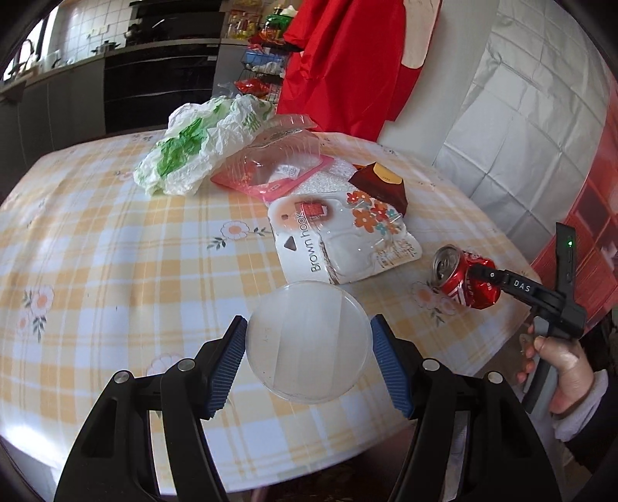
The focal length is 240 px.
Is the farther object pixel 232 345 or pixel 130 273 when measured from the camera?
pixel 130 273

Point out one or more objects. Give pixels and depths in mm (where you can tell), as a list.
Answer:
- round translucent lid [308, 342]: 118 mm
- clear plastic clamshell [278, 162]
- crumpled white-and-green plastic bag [193, 151]: 206 mm
- red cloth [348, 58]: 405 mm
- brown snack bag [381, 185]: 300 mm
- checked tabletop [116, 251]: 187 mm

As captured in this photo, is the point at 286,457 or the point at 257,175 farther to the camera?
the point at 257,175

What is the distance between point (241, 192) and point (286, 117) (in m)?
0.12

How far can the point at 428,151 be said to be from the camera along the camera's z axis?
2.375 feet

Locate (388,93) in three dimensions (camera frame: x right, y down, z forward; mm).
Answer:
(211, -423, 483)

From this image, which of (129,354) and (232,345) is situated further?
(129,354)

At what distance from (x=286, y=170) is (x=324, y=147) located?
0.26 metres

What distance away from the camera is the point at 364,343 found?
0.392ft

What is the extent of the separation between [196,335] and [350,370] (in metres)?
0.12

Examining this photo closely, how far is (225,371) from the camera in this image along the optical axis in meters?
0.08

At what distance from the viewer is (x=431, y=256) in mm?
316

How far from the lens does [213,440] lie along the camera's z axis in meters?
0.11

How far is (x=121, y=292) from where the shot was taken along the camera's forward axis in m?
0.16

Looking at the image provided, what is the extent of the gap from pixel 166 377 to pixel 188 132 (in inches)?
9.51

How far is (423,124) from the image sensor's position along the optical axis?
2.051ft

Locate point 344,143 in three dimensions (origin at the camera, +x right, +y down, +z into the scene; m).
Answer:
(0.095, -0.288, 0.555)

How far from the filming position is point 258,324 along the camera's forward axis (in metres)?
0.12
